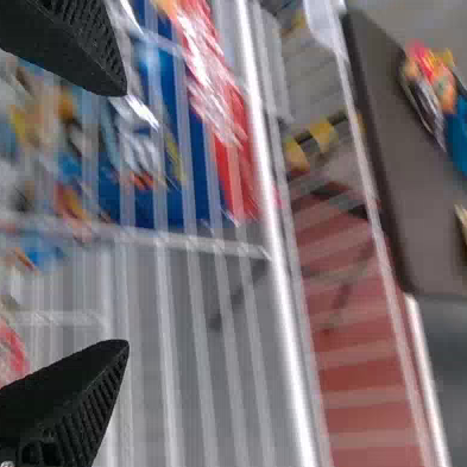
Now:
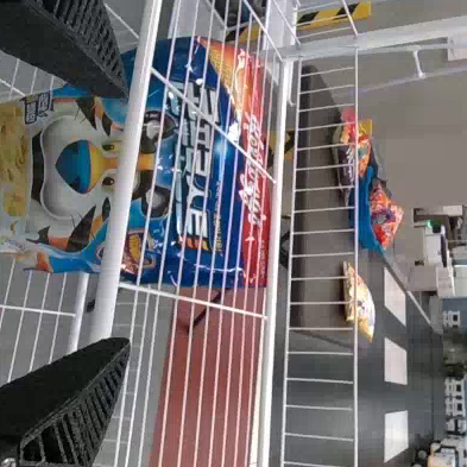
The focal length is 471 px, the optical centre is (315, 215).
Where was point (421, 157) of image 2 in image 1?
out of view
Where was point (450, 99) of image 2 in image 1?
out of view
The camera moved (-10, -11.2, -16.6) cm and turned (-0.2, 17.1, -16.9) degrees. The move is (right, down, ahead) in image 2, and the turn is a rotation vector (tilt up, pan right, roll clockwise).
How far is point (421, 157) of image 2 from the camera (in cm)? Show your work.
Match in image 1: out of view, so can't triangulate
Depth ≈ 193.5 cm
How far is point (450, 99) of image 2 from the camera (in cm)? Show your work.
Match in image 1: out of view, so can't triangulate
Depth ≈ 176.7 cm
